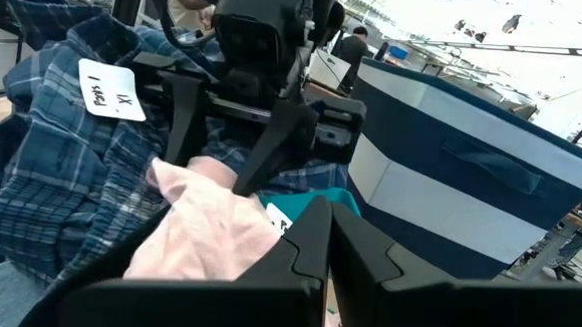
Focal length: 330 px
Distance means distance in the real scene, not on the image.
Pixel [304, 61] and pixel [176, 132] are 12.2 cm apart.
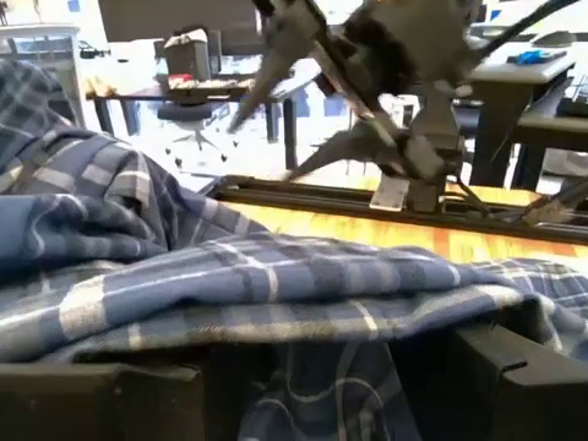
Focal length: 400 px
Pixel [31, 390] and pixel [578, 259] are 70.4 cm apart.
